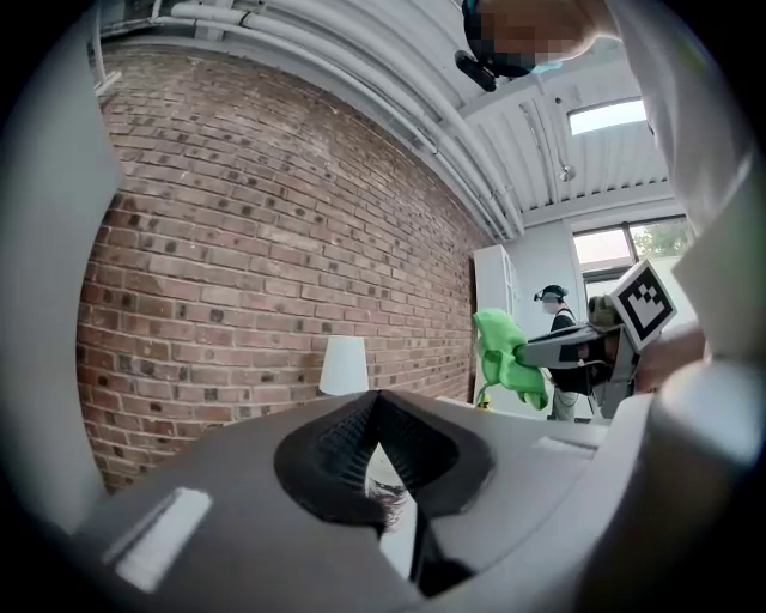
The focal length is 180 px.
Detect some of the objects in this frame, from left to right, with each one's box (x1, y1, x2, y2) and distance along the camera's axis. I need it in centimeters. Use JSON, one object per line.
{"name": "white lamp shade", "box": [320, 336, 369, 395], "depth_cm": 50.4}
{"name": "white cabinet", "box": [474, 245, 519, 316], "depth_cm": 144.2}

